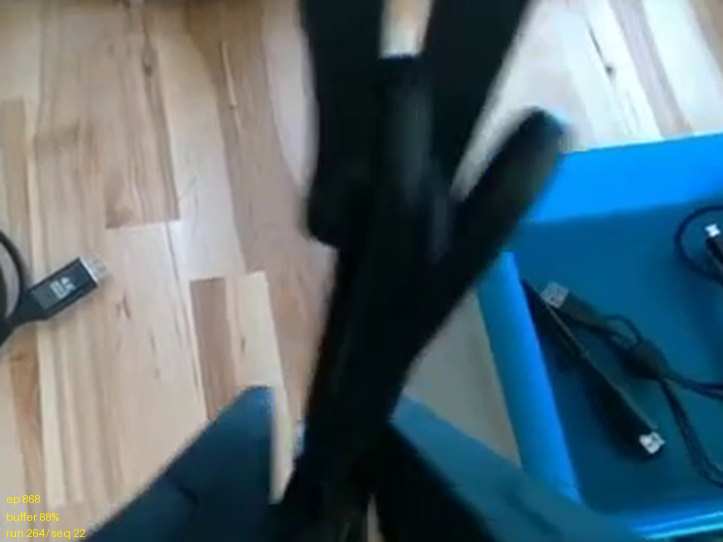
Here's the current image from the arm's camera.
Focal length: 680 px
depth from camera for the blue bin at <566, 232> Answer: Roughly 17.1 in
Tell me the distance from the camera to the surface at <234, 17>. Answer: Roughly 18.0 in
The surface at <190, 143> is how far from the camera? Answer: Roughly 16.5 in
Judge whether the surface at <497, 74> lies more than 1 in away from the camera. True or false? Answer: True
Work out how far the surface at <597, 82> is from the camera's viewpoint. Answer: Roughly 19.0 in
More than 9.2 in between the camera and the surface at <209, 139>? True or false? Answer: True
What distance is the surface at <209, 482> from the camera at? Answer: Roughly 2.7 in
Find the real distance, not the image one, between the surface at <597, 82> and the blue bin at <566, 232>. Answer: Roughly 4.6 in
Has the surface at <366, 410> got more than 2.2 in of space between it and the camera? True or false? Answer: True
